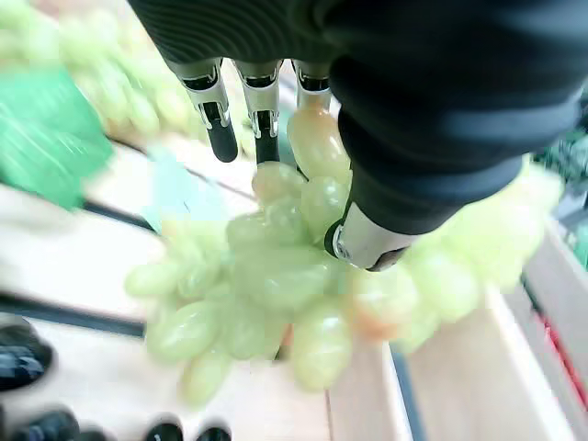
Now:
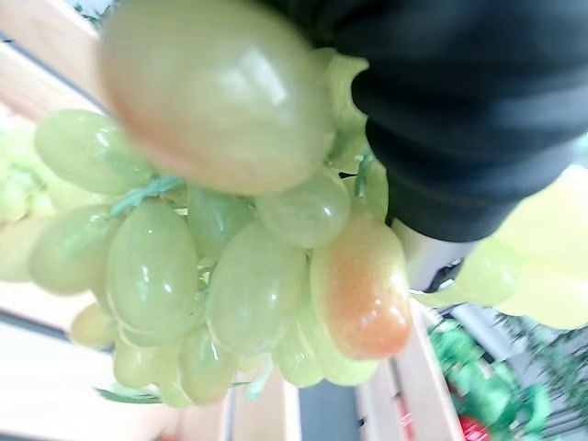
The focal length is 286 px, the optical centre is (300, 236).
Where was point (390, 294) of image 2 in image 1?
moved
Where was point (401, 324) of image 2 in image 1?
moved
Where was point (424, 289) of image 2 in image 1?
on the gripper
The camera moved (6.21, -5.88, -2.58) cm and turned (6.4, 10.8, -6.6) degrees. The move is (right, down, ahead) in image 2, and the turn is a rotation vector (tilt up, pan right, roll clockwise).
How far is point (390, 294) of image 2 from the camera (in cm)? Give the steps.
In image 1: it moved, so can't triangulate
Depth by eye ≈ 7.4 cm
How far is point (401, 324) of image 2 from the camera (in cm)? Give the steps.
In image 1: it moved, so can't triangulate
Depth by eye ≈ 7.5 cm
